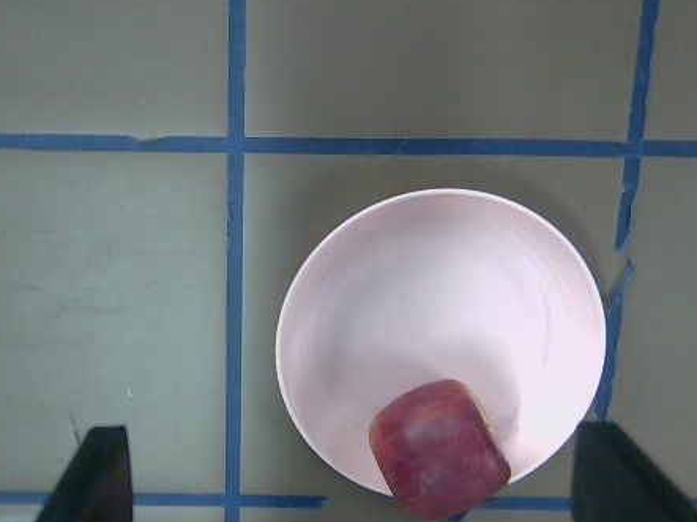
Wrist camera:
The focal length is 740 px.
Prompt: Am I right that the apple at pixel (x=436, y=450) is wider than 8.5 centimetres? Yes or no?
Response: no

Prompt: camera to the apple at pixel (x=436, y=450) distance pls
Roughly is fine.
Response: The depth is 41 centimetres.

